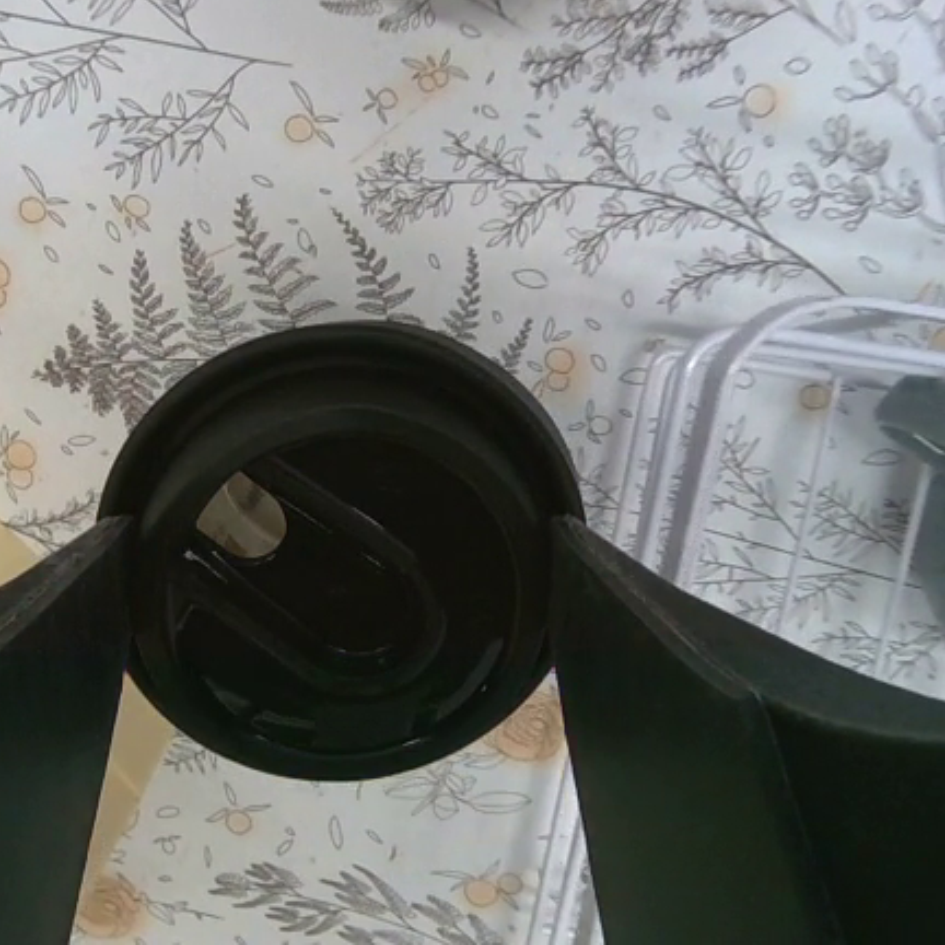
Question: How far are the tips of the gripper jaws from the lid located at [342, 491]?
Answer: Around 0.5 inches, I'd say.

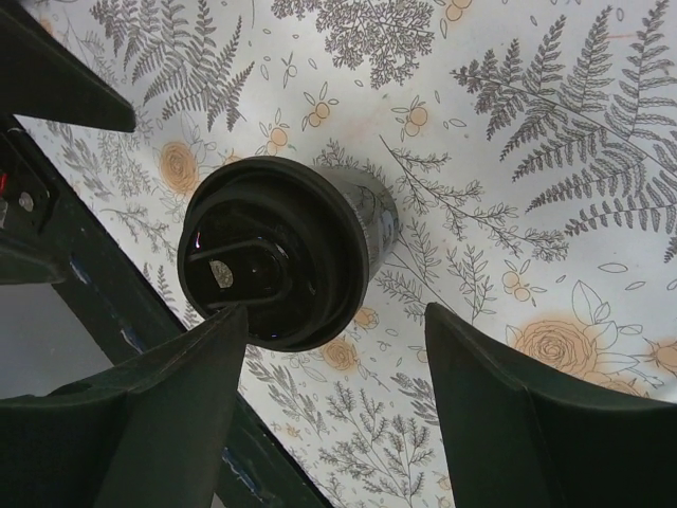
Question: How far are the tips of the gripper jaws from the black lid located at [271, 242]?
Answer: Around 1.5 inches, I'd say.

